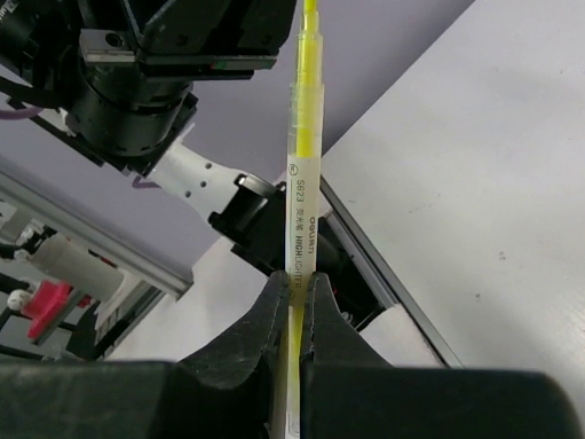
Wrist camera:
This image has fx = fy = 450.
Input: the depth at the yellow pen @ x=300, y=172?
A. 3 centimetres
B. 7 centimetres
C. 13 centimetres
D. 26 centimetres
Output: C
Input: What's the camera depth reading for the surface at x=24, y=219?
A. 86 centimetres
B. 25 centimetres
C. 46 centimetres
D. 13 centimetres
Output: A
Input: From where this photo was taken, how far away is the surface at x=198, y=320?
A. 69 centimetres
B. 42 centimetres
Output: A
